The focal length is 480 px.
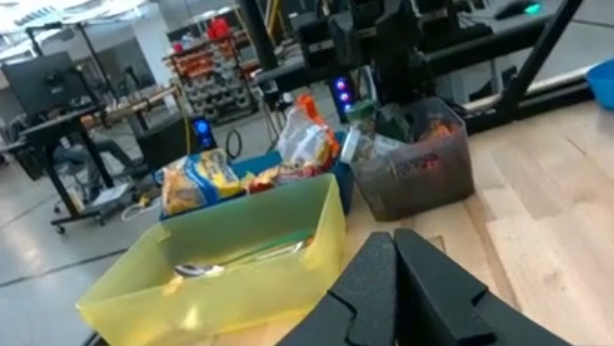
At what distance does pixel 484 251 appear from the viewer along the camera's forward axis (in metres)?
0.43

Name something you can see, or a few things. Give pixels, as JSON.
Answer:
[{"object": "clear grey bin", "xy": [416, 170]}]

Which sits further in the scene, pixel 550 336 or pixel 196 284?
pixel 196 284

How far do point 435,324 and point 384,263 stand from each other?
20 mm

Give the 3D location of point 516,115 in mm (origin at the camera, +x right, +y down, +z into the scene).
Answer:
(318, -87, 702)

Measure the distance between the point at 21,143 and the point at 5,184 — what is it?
2.21m

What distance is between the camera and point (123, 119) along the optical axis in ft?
16.64

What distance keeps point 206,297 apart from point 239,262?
15.9 cm

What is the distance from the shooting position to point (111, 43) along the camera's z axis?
5208mm

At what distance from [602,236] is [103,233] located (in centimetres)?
416.2

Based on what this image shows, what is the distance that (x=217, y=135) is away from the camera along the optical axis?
5.31m

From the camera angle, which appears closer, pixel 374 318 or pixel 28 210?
pixel 374 318

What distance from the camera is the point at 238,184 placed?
2.182ft

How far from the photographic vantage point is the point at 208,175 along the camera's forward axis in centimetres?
67.7

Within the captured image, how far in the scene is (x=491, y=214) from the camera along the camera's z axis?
483 mm

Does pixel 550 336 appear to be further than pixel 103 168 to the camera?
No

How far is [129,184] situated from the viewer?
15.093 feet

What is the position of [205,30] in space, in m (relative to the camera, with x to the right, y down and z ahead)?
(-1.069, -1.515, 5.180)
